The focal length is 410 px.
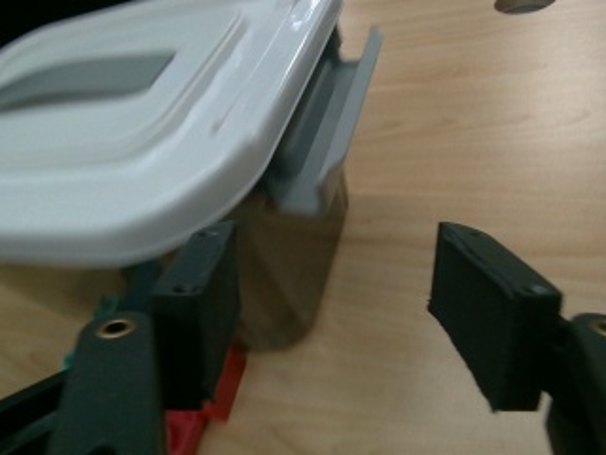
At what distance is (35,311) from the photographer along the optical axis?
0.984 ft

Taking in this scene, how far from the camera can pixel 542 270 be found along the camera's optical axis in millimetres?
202

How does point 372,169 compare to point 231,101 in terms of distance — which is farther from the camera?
point 372,169

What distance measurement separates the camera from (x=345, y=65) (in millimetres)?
174

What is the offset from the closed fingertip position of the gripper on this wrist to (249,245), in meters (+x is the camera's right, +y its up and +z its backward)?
(-0.028, 0.000, -0.039)

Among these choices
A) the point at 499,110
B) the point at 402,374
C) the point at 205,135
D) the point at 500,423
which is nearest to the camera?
the point at 205,135

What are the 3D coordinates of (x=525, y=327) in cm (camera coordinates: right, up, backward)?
(3.7, -1.7, -6.9)

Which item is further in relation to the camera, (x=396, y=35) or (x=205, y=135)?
(x=396, y=35)

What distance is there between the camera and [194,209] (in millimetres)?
116

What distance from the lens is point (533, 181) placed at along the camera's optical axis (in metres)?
0.237

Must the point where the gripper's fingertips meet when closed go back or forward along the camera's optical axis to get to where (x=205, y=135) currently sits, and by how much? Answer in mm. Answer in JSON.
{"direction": "forward", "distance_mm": 21}

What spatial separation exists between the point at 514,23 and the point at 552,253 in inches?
9.23

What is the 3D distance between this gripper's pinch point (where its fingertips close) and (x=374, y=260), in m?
0.129

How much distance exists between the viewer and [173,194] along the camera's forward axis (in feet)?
0.387

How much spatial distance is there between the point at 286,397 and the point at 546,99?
0.825 ft

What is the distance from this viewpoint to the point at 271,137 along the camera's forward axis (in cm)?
13.5

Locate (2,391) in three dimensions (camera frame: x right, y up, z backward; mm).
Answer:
(-193, -105, -262)

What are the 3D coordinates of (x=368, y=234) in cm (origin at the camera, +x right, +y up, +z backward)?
(4.0, -0.4, -25.0)

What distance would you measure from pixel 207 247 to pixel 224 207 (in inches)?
1.58

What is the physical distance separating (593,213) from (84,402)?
0.793ft

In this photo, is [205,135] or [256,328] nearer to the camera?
[205,135]

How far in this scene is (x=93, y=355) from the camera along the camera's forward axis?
0.198 ft

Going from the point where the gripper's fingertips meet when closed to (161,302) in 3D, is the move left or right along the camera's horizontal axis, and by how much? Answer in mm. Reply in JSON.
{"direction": "left", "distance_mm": 32}

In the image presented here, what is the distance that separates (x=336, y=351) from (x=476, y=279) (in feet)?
0.461

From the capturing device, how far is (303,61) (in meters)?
0.151

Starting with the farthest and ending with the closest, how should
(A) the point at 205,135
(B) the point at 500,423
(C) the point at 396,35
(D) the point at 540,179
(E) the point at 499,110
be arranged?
1. (C) the point at 396,35
2. (E) the point at 499,110
3. (D) the point at 540,179
4. (B) the point at 500,423
5. (A) the point at 205,135

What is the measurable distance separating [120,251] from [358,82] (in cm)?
9.9
